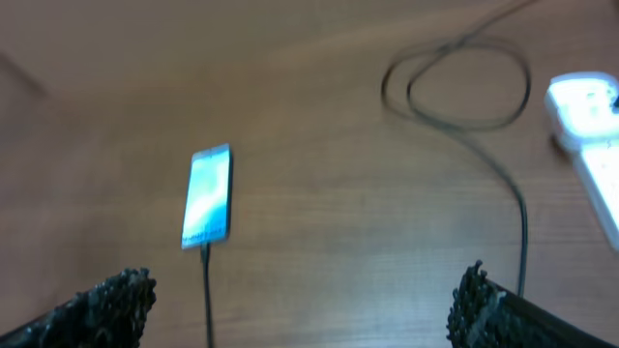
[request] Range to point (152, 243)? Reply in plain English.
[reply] The distance between the camera and point (152, 243) comes out to 476mm.
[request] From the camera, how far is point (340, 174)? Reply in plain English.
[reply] The distance between the camera and point (340, 174) comes out to 435mm.
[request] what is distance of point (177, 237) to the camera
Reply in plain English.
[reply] The distance between the lens and point (177, 237) is 467mm.
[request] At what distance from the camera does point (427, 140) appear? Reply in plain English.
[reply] Seen from the camera, point (427, 140) lies at a depth of 420mm.
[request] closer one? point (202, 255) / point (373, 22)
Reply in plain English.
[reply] In this photo, of point (202, 255) and point (373, 22), the one closer to the camera is point (202, 255).
